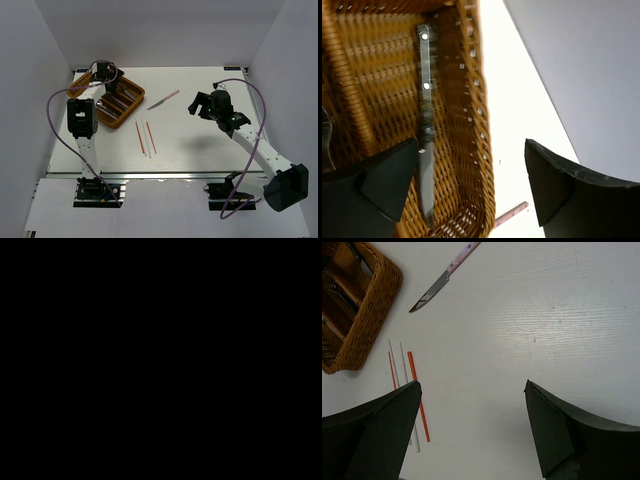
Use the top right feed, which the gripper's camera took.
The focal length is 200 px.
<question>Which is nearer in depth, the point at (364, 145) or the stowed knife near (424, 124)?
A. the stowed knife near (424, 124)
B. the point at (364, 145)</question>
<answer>B. the point at (364, 145)</answer>
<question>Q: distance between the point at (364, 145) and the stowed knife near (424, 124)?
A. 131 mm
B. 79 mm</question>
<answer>B. 79 mm</answer>
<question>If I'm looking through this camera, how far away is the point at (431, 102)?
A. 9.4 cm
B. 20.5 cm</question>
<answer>B. 20.5 cm</answer>
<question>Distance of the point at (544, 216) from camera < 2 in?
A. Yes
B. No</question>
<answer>B. No</answer>
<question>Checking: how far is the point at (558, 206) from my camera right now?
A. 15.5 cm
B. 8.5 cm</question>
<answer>B. 8.5 cm</answer>
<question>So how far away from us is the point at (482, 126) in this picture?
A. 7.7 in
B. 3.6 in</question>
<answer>A. 7.7 in</answer>
